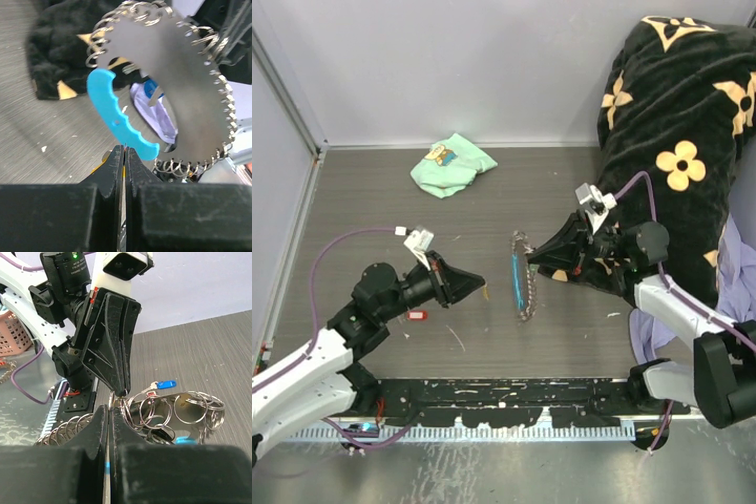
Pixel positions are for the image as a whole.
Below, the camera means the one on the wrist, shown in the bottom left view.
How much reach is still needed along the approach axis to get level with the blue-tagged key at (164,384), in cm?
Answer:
About 26.4 cm
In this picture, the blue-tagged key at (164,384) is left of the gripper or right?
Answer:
Right
